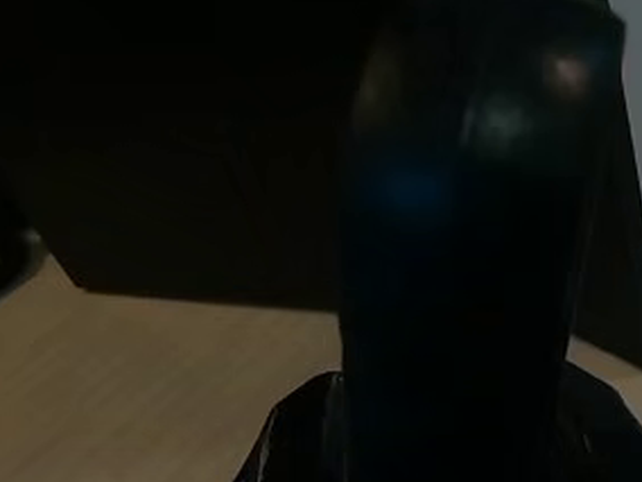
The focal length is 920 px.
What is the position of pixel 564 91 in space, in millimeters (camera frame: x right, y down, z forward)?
(17, -10, 62)

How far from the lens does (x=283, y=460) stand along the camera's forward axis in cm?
7.9

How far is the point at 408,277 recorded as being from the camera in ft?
0.205

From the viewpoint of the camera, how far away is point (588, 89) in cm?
6.4

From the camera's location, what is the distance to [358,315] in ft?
0.217

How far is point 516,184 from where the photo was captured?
0.061 metres

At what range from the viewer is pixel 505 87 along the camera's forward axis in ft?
0.203

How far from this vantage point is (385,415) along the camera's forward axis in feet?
0.218

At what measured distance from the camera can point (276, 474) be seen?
0.077 m

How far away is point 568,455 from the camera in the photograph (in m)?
0.078
